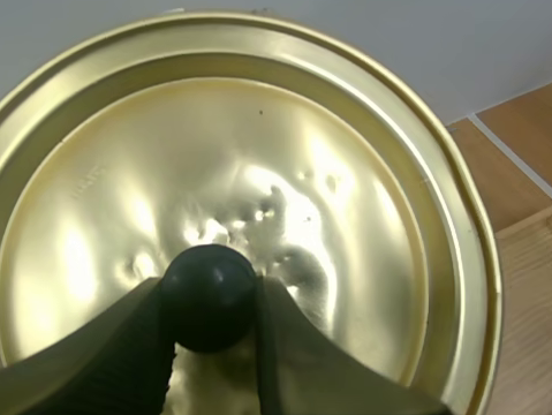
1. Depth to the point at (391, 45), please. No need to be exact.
Roughly 15 in
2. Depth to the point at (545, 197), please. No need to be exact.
Roughly 20 in
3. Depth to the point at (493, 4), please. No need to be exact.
Roughly 16 in
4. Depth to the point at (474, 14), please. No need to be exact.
Roughly 16 in
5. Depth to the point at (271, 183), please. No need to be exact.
Roughly 6 in
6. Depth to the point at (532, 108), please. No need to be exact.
Roughly 23 in
